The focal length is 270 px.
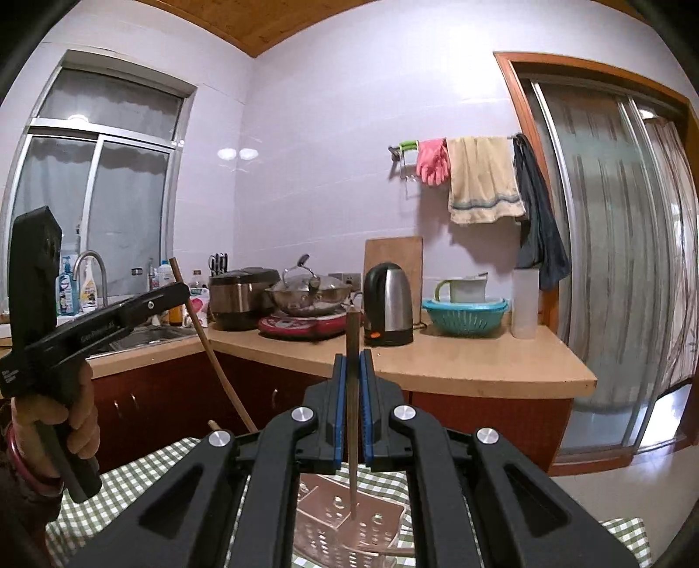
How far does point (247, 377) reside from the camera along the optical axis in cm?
79.2

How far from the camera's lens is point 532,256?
2.542ft

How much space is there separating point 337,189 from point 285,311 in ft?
2.16

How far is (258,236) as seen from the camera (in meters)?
1.48

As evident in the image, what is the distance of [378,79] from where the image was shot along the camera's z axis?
1066 millimetres

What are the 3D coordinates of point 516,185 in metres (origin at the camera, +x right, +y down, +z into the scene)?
(0.596, -0.395, 0.779)

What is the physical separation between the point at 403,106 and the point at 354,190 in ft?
1.62

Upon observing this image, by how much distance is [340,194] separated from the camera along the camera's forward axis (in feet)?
4.00

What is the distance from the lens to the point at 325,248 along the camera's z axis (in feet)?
4.19

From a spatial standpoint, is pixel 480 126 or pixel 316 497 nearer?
pixel 316 497

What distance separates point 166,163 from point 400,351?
176.6 cm

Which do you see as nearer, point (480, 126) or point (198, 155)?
point (480, 126)

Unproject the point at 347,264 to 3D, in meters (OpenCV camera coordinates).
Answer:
(-0.022, -0.140, 1.229)

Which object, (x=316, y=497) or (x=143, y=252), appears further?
(x=143, y=252)

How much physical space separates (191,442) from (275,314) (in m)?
0.62

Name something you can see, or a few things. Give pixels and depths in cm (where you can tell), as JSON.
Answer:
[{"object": "green checked tablecloth", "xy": [131, 472]}, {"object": "sliding glass door", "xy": [612, 284]}, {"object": "upright chopstick", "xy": [352, 437]}, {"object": "teal colander", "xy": [465, 313], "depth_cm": 73.1}]

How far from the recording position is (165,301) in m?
0.17

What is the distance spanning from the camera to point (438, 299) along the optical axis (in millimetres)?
843
